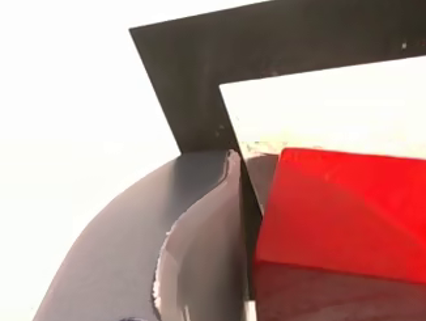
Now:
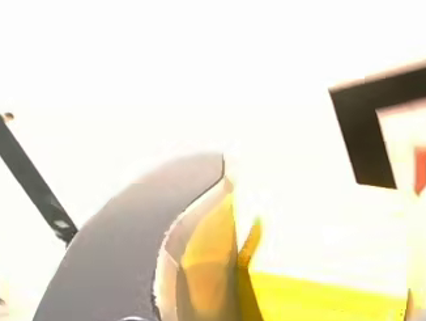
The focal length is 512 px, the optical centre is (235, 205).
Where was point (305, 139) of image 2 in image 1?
[107, 109]
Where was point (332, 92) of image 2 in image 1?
[135, 34]
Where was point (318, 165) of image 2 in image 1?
[134, 152]
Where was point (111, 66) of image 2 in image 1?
out of view
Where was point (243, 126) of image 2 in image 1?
[6, 78]
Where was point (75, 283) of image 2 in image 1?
on the gripper
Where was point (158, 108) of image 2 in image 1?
out of view
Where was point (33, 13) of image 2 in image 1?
out of view
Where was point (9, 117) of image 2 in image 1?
out of view
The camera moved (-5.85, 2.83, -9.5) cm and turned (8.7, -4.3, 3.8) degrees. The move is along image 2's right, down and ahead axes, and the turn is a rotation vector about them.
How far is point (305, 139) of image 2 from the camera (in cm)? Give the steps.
Same point in image 1: (107, 109)
Lens distortion: small
With the camera's turn undone = (107, 109) rotated by (-8.7, 4.3, -3.8) degrees = (145, 196)
Shift in x = 145 - 305 = -160 px
Pixels from centre = 145 - 235 = -90 px
Depth = (focal length * move right - pixels from centre * move ahead) / shift = (512 * (-5.85) - (-90) * (-9.5)) / (-160) = (-2995.2 - 855) / (-160) = -3850.2 / (-160) = 24.1 cm
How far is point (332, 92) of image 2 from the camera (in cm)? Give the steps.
Same point in image 1: (135, 34)
Lens distortion: small
With the camera's turn undone = (135, 34) rotated by (-8.7, 4.3, -3.8) degrees = (169, 124)
Shift in x = 169 - 332 = -163 px
Pixels from centre = 169 - 235 = -66 px
Depth = (focal length * move right - pixels from centre * move ahead) / shift = (512 * (-5.85) - (-66) * (-9.5)) / (-163) = (-2995.2 - 627) / (-163) = -3622.2 / (-163) = 22.2 cm
